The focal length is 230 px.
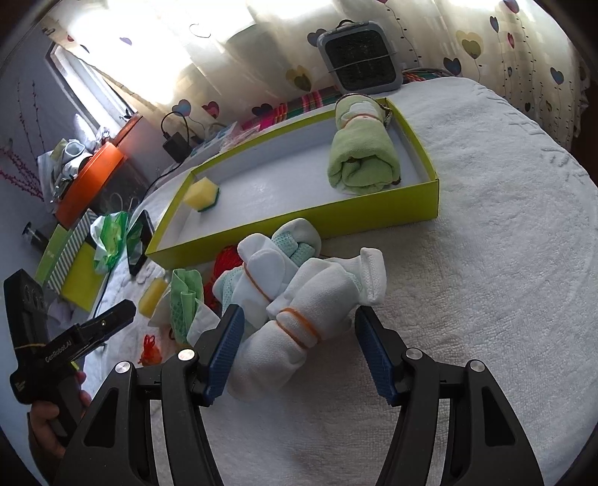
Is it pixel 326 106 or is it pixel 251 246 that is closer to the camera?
pixel 251 246

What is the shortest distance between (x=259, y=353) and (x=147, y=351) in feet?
0.476

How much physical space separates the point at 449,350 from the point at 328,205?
0.106 metres

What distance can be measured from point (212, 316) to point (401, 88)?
38.6 centimetres

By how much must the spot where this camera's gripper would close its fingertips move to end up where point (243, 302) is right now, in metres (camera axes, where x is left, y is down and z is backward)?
(0.032, -0.007, -0.001)

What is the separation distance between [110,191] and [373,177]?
0.670m

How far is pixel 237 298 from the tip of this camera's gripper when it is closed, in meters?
0.037

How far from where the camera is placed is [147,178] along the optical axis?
0.604 metres

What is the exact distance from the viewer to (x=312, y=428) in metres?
0.096

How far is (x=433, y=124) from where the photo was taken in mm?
184

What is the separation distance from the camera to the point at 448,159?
155mm

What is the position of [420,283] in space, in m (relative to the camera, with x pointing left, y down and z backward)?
(-0.070, 0.019, -0.117)

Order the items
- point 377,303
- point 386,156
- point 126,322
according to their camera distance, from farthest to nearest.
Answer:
1. point 126,322
2. point 386,156
3. point 377,303

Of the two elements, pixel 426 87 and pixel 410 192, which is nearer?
pixel 410 192

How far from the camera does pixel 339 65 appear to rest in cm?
27.1

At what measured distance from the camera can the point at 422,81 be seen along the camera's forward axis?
27.4 centimetres

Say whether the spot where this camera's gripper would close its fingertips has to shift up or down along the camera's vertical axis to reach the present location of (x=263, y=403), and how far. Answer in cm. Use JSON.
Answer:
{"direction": "down", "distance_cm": 5.6}

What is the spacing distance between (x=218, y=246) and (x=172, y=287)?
0.050 m

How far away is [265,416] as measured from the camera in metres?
0.110

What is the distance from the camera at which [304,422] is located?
10.0 centimetres

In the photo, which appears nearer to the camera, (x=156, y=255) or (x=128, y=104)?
(x=156, y=255)

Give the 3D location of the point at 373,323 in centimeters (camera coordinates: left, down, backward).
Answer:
(-3.3, 3.2, -9.3)

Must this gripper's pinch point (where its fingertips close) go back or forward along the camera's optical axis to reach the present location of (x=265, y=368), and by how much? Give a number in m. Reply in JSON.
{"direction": "back", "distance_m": 0.038}

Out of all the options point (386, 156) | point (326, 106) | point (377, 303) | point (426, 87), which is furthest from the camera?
point (326, 106)

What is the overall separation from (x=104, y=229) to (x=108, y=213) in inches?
5.83

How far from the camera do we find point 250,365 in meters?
0.092

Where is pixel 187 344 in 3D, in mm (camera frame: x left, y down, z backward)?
(80, 67, -143)
